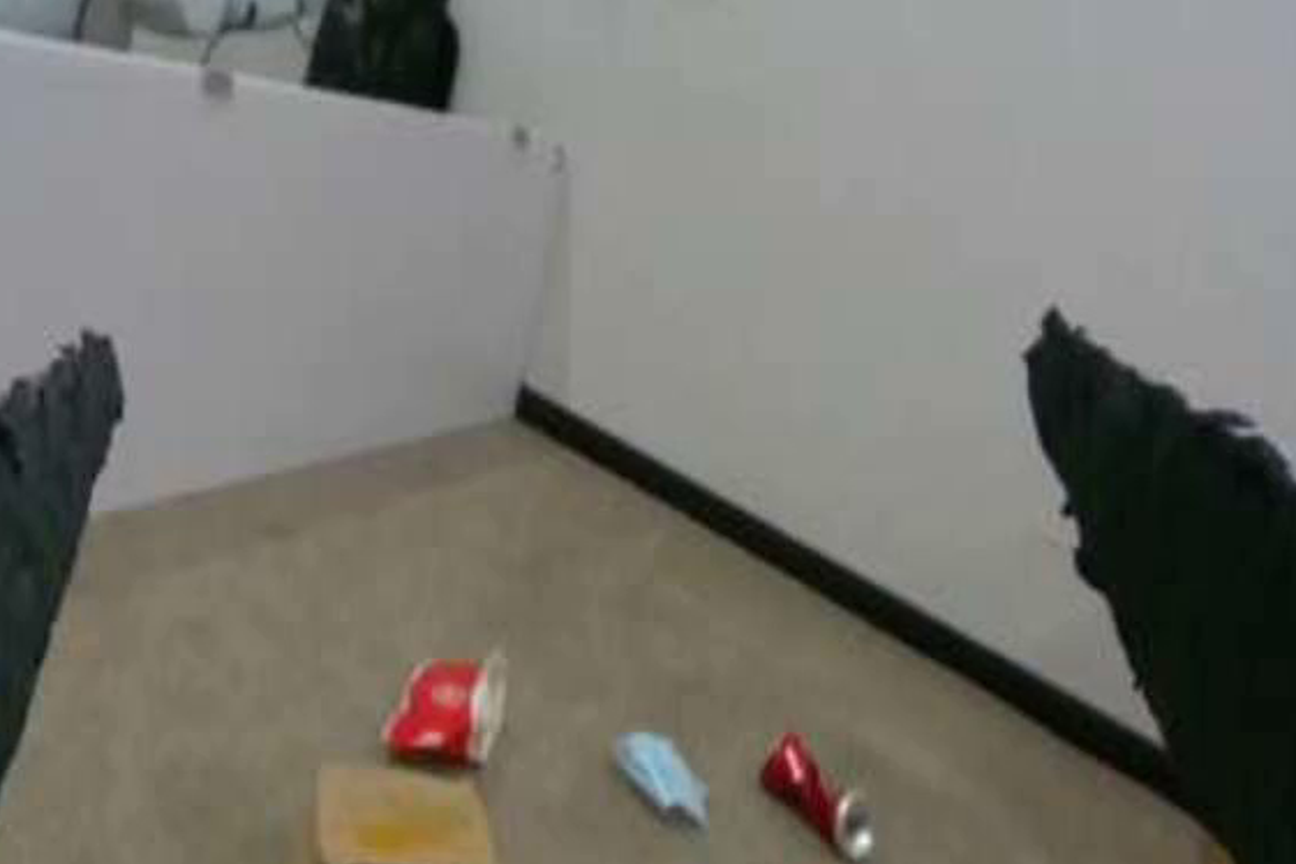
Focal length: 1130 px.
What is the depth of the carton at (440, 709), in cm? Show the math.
Physical size: about 10.6 cm
Edges: (395, 706), (501, 713)
Apparent size = sqrt((501 - 395)^2 + (713 - 706)^2) = 106 px
Distance = focal length * physical size / apparent size = 1130 * 10.6 / 106 = 113.0 cm
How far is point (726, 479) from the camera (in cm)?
187.8
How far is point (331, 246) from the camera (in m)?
1.525
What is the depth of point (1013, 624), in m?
1.660
